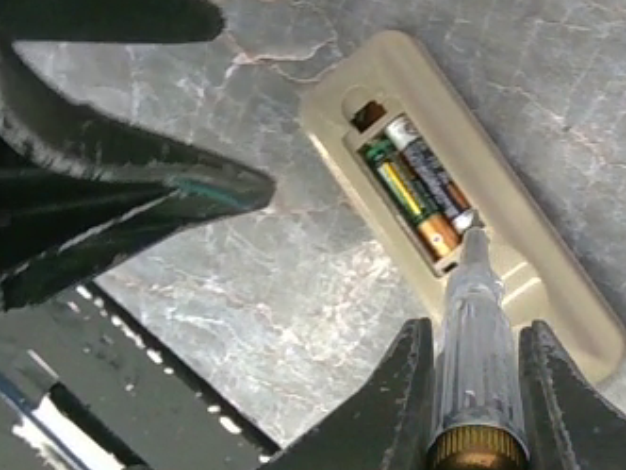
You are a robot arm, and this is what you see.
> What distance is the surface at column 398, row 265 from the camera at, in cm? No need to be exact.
It's roughly 27 cm from the lens.
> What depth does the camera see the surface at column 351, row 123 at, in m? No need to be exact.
0.27 m from the camera.
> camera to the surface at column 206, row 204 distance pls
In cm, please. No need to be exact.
Roughly 24 cm from the viewpoint.
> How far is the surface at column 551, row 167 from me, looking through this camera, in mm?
It's roughly 257 mm from the lens.
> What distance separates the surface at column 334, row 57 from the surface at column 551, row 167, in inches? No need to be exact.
It's about 3 in.
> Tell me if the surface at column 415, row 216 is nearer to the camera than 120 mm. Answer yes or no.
no
